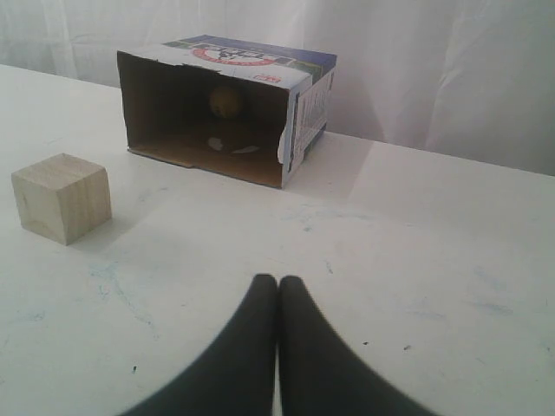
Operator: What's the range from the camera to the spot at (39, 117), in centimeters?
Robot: It's 70.4 cm away.
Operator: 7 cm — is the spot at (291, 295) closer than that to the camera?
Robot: Nope.
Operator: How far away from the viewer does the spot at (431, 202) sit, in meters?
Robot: Maybe 0.560 m.
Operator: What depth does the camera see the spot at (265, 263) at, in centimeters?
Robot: The depth is 42.5 cm.
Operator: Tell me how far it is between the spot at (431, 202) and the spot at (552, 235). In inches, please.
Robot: That's roughly 5.5 in.
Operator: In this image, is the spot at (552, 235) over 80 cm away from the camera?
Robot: Nope.
